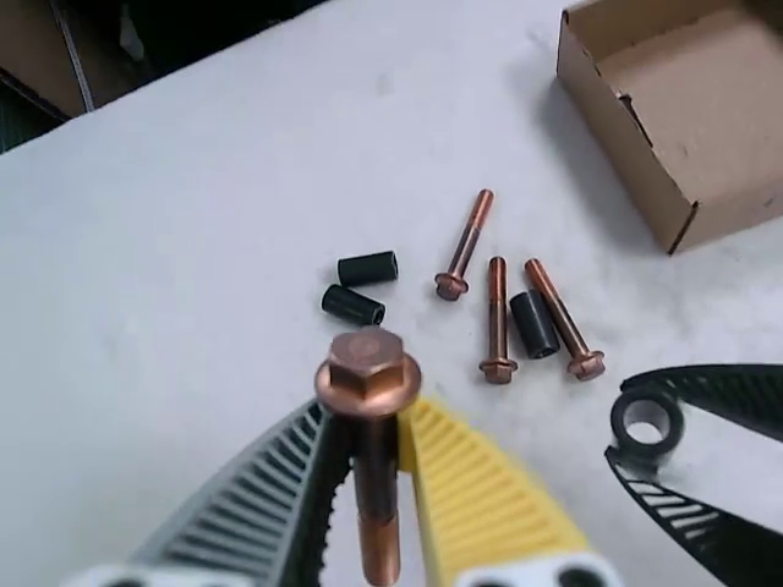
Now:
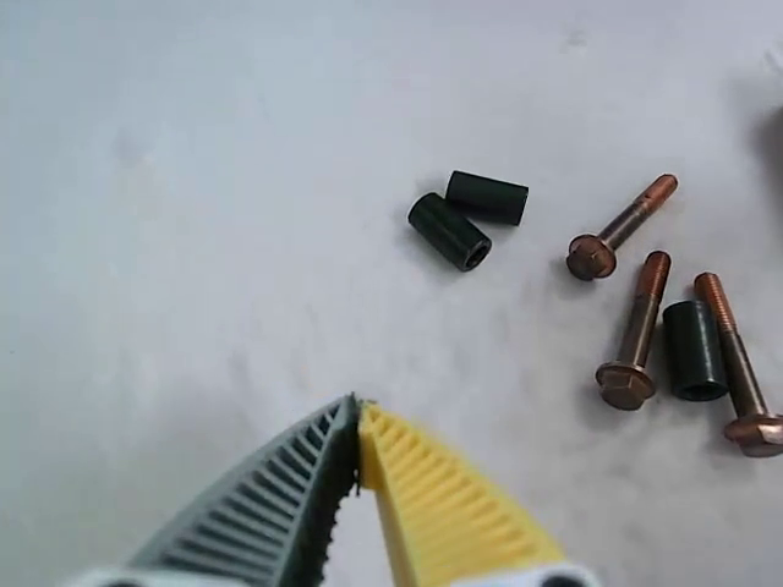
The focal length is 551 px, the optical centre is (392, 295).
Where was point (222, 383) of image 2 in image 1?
hidden
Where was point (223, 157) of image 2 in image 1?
[175, 312]
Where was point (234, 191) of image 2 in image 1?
[195, 336]
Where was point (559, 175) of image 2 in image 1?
[411, 226]
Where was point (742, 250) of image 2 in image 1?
[547, 232]
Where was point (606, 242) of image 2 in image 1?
[456, 272]
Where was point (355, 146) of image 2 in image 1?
[263, 263]
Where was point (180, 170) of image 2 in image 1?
[150, 336]
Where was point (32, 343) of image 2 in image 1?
[115, 504]
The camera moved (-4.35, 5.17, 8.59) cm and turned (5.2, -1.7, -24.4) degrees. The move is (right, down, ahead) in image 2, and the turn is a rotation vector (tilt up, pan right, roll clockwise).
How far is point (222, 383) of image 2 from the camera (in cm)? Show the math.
In image 1: hidden, so can't triangulate
Depth ~ 20.4 cm
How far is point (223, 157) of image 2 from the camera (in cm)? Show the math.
In image 1: (175, 312)
Lens distortion: small
Without the rotation = (175, 312) rotated by (-5.2, 1.7, 24.4) degrees = (195, 273)
Shift in y = 273 - 157 = 116 px
Pixels from centre = 273 - 295 = -22 px
Depth = (focal length * move down - pixels from centre * move ahead) / shift = (551 * 5.17 - (-22) * 8.59) / 116 = (2848.67 - (-188.98)) / 116 = 3037.65 / 116 = 26.2 cm
